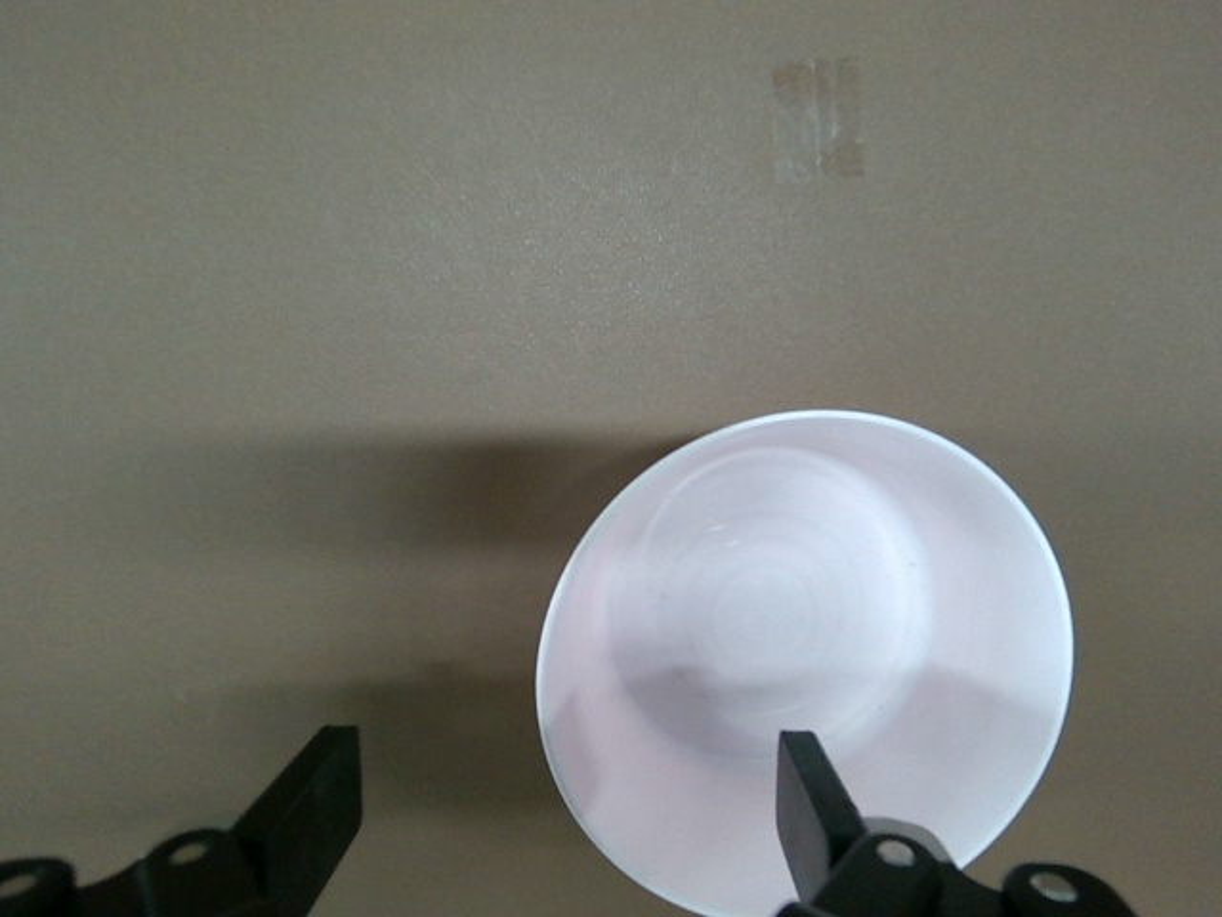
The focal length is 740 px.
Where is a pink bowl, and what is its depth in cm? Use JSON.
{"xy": [802, 631], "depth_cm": 20.5}
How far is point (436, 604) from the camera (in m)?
0.20
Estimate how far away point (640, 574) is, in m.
0.20
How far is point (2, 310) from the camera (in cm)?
18.1
